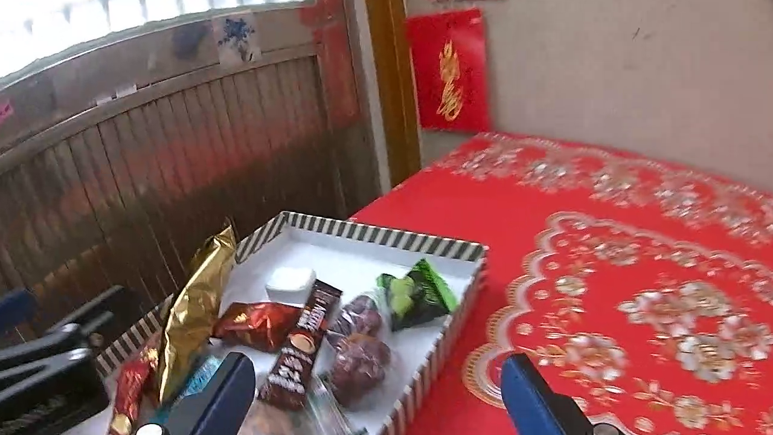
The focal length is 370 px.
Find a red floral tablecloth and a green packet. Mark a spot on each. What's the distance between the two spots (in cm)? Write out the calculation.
Red floral tablecloth: at (652, 306), depth ~ 24.8 cm
Green packet: at (416, 298), depth ~ 26.2 cm
Gap across the image ~ 20.3 cm
Depth gap = 26.2 - 24.8 = 1.4 cm
Distance = sqrt(gap across the image**2 + depth gap**2) = sqrt(20.3**2 + 1.4**2) = 20.3 cm
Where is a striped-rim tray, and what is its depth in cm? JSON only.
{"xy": [430, 367], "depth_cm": 21.3}
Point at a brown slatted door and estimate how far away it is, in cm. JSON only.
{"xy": [151, 185], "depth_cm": 42.4}
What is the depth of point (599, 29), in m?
0.470
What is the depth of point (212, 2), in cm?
40.5
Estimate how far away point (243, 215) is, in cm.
56.2
